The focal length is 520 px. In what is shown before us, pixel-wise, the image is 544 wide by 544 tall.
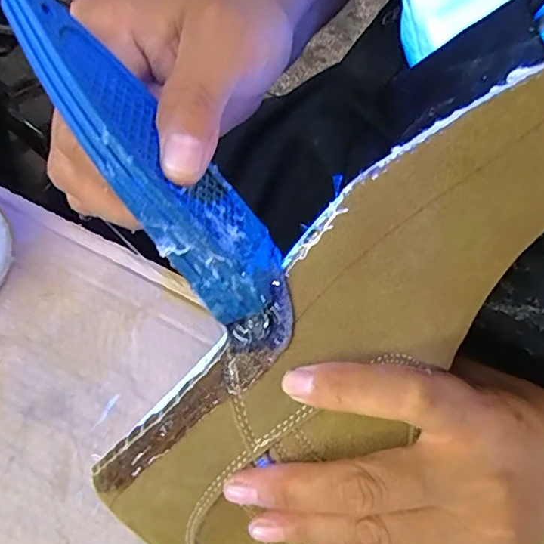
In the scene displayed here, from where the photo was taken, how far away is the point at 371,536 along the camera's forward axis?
0.193m

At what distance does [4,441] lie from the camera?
0.291 m

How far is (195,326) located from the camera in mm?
308

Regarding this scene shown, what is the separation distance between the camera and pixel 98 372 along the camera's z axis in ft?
0.991

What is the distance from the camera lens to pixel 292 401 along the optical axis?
7.48 inches

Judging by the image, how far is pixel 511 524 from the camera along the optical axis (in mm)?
183

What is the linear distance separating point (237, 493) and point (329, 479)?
3.7cm

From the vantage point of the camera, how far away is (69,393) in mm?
299

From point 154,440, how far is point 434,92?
0.735 ft

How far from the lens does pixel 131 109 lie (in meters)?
0.172

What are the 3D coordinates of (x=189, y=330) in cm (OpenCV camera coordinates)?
(-4.8, 3.5, 30.7)

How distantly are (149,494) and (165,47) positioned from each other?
0.172 meters

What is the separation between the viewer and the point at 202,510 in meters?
0.208

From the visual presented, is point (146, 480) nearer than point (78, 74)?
No

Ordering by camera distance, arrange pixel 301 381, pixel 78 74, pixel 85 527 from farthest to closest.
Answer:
pixel 85 527 > pixel 301 381 > pixel 78 74

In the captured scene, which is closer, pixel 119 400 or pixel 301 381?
pixel 301 381

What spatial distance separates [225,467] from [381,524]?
63 mm

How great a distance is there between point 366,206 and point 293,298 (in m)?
0.043

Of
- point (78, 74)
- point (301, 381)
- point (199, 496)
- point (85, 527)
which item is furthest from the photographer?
point (85, 527)

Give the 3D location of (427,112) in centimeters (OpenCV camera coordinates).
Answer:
(8.6, -8.7, 28.9)

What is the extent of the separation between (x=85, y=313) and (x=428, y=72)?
23.6cm

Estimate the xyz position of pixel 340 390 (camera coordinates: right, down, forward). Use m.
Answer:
(0.023, 0.040, 0.173)

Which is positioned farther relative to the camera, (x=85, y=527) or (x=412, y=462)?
(x=85, y=527)
